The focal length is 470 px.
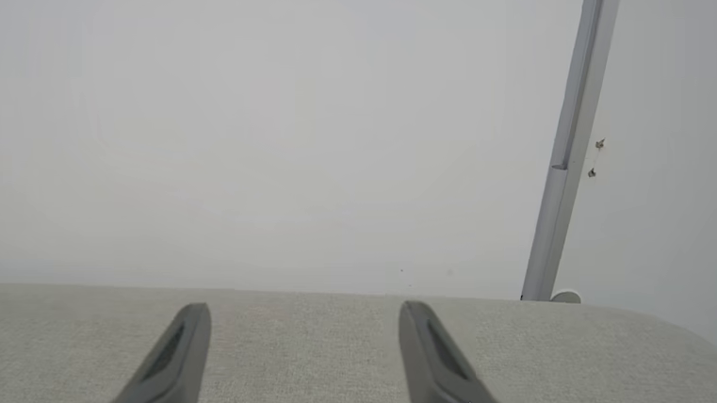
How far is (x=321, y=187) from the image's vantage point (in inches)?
23.72

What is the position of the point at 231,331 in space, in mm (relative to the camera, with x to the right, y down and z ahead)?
(-111, 115, 394)

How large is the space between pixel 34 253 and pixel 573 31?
74.1cm

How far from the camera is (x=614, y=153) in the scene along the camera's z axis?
65.2 centimetres

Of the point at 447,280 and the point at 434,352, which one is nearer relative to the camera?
the point at 434,352

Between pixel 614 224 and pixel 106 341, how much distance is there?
651 millimetres

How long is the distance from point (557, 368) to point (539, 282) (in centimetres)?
30.6

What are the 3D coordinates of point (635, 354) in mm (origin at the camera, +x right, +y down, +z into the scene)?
(238, 133, 427)

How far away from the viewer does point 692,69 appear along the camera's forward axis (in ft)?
2.045

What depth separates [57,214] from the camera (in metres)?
0.585

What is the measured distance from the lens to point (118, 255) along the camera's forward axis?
61.2 centimetres

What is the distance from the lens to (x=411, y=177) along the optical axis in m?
0.607

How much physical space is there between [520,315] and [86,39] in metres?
0.564

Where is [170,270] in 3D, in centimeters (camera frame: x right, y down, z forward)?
(-26.4, 9.7, 62.4)

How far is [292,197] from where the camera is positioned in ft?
1.978

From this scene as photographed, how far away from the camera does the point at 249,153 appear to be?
0.579 meters

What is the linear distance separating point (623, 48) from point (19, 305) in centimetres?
73.6

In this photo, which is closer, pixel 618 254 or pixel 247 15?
pixel 247 15

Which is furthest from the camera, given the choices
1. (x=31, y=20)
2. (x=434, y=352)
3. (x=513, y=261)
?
(x=513, y=261)

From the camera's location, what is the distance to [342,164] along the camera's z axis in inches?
23.40

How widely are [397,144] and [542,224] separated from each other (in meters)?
0.228

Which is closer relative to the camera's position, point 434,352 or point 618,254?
point 434,352

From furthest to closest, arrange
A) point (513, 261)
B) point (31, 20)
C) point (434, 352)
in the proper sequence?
point (513, 261), point (31, 20), point (434, 352)
